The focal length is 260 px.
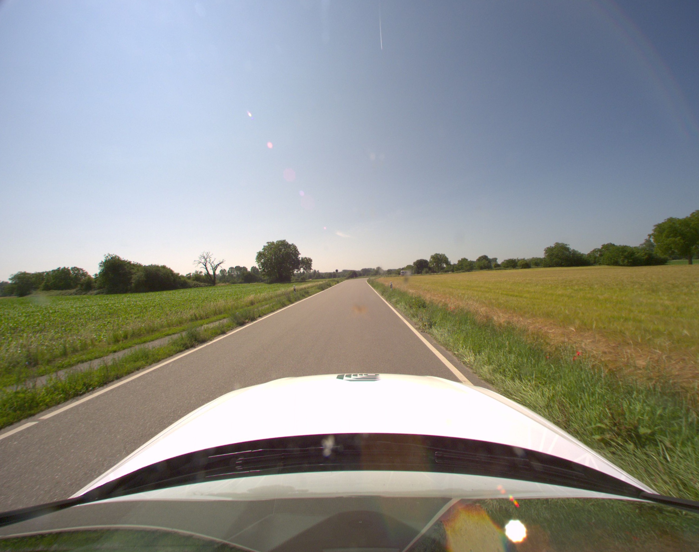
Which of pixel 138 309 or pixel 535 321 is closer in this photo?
pixel 535 321

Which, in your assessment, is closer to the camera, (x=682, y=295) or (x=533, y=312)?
(x=533, y=312)

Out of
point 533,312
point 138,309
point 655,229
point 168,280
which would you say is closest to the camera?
point 533,312

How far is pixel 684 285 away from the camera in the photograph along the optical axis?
14.2 m

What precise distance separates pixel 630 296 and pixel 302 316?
1458 centimetres

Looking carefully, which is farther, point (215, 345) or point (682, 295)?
point (682, 295)

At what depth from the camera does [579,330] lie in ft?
18.9

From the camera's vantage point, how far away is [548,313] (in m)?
8.16

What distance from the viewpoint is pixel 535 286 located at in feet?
64.3

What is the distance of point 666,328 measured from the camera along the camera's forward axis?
19.3 feet

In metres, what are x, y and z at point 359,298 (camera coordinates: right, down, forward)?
(0.34, 1.62, 17.99)

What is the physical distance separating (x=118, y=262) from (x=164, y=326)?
262 ft

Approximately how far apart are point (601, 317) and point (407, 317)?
556cm

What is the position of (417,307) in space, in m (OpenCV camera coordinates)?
(2.24, 1.17, 9.33)

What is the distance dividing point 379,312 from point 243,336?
213 inches

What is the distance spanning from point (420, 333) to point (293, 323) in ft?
14.5

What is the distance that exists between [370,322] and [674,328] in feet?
23.4

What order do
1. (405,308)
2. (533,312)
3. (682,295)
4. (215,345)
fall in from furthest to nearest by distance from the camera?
(682,295)
(405,308)
(533,312)
(215,345)

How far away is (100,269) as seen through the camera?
6834 centimetres

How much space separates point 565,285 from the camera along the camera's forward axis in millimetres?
18143

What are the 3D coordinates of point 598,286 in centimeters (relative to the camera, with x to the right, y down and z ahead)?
(1502, 76, 1610)

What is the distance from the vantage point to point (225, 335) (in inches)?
296

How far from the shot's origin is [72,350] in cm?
810
